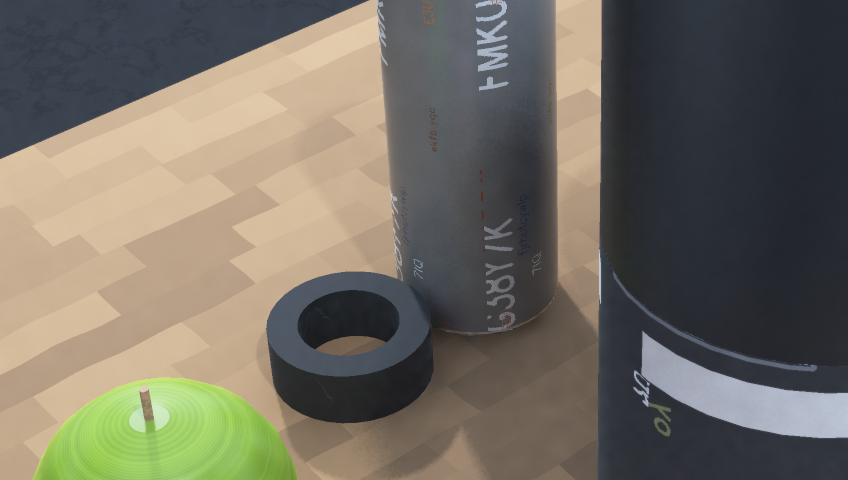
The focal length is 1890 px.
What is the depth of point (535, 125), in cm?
56.4
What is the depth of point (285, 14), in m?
2.115
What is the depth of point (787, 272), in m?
0.344
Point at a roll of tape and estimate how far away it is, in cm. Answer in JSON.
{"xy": [350, 376], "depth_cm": 56.7}
